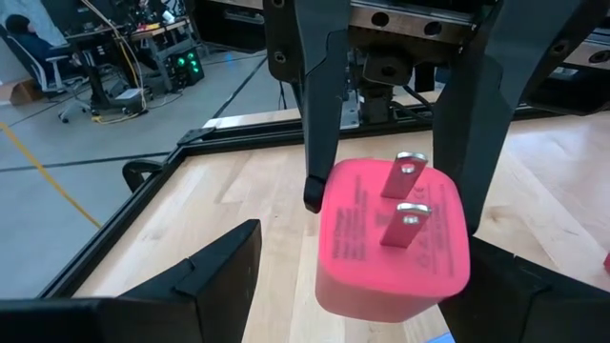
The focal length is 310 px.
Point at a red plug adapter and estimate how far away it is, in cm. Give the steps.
Location: (395, 257)
Edges: (320, 237), (467, 237)
Apparent size = 467 - 320 = 147 px
Real size ≈ 3.3 cm
Depth = focal length × real size / apparent size = 310 × 3.3 / 147 = 7.0 cm
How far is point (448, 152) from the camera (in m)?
0.10
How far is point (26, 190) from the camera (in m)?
2.49
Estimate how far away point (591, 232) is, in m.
0.29
